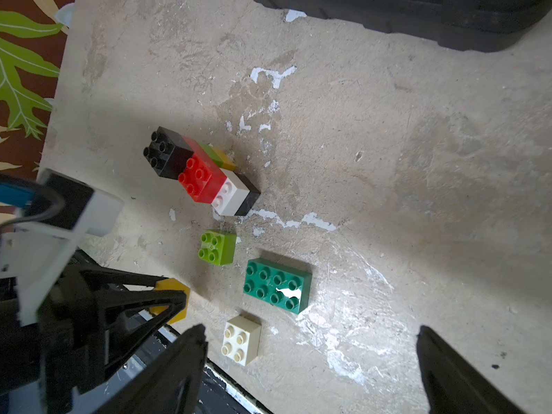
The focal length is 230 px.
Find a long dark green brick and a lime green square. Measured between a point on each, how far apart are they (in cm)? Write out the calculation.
Long dark green brick: pixel (278, 285), depth ~ 21.4 cm
Lime green square: pixel (217, 246), depth ~ 25.3 cm
Difference in the image plane ~ 7.5 cm
Depth difference = 25.3 - 21.4 = 3.9 cm
Total distance = sqrt(difference in the image plane**2 + depth difference**2) = sqrt(7.5**2 + 3.9**2) = 8.5 cm
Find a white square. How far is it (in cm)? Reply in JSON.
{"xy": [241, 338], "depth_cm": 22.8}
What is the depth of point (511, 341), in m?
0.161
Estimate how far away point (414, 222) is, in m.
0.191
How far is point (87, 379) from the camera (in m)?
0.170
